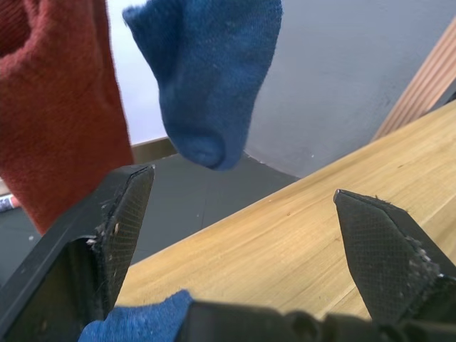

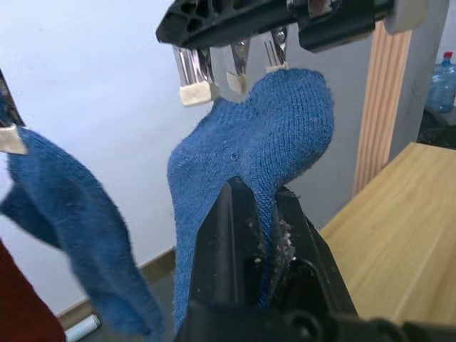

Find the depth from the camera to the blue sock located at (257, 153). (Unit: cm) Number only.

9.0

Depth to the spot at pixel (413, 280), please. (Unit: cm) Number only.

27.2

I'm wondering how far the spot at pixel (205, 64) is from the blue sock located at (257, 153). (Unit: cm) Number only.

7.6

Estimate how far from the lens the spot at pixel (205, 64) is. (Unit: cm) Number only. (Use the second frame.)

14.5

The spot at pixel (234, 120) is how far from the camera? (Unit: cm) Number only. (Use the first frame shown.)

16.7

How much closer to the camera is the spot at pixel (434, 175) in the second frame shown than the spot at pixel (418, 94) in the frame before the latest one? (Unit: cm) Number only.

14.8

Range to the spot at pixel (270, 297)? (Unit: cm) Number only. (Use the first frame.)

23.2

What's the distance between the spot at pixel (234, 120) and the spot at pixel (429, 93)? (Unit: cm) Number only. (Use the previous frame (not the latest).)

53.1

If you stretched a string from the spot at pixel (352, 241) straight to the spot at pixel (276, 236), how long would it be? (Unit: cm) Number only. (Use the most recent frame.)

30.3

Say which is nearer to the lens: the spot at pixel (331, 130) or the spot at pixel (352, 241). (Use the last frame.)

spot at pixel (331, 130)

